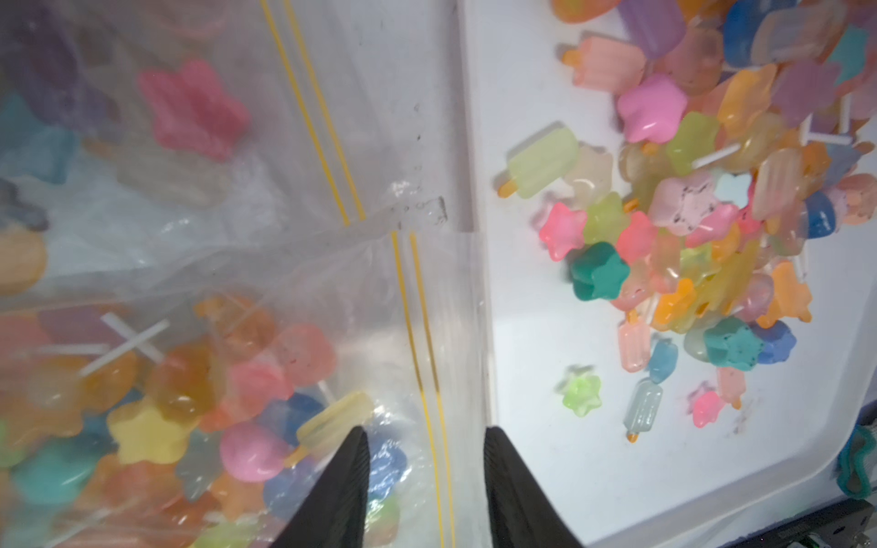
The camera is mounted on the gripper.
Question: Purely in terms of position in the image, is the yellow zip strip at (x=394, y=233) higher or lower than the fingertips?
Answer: Higher.

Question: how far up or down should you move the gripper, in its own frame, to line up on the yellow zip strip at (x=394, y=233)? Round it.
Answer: Up by 5 cm.

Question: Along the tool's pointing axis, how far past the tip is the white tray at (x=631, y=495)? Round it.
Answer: 5 cm.

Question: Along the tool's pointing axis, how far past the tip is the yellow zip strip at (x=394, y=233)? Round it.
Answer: 5 cm.

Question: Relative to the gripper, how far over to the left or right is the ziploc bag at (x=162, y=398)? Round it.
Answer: Left by 8 cm.

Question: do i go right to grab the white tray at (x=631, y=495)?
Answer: Yes.

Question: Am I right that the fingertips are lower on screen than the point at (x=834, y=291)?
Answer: Yes.

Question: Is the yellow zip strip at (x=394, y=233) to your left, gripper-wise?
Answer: Yes.

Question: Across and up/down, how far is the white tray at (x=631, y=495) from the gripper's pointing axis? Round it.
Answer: Right by 13 cm, then down by 12 cm.

